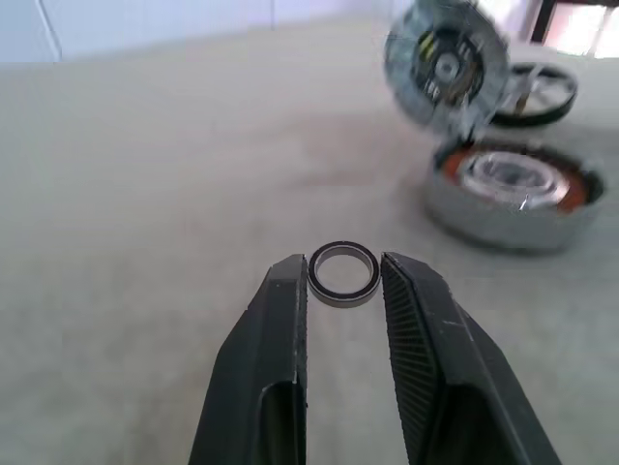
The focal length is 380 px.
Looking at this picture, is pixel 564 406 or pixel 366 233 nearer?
pixel 564 406

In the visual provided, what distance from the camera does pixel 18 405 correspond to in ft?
0.439

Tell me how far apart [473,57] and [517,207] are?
0.115 metres

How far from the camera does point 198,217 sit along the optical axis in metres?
0.221

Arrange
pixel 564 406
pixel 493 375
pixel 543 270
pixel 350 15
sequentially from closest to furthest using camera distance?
1. pixel 493 375
2. pixel 564 406
3. pixel 543 270
4. pixel 350 15

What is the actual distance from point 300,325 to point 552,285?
0.163 meters

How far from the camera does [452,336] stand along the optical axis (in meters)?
0.065

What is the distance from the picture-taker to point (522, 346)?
15.3 centimetres

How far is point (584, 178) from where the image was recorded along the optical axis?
0.213 metres

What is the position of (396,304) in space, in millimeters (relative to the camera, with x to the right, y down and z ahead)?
(19, 15, 84)

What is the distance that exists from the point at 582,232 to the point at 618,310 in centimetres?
6.1

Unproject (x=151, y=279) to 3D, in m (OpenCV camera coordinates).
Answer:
(-0.077, 0.021, 0.182)

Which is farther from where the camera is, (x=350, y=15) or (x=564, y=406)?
(x=350, y=15)

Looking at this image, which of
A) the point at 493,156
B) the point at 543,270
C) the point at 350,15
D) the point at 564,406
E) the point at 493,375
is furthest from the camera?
the point at 350,15

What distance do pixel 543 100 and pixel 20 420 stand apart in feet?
1.316

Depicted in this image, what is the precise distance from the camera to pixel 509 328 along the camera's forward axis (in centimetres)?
16.0

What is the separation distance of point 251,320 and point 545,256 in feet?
0.602

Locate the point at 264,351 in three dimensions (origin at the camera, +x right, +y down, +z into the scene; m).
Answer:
(-0.008, 0.020, 0.064)

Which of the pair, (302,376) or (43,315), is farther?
(43,315)

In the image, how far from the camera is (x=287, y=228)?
0.701 ft

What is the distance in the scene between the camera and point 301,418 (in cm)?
6.2

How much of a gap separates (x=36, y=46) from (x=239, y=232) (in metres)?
0.472

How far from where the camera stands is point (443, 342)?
0.209 ft
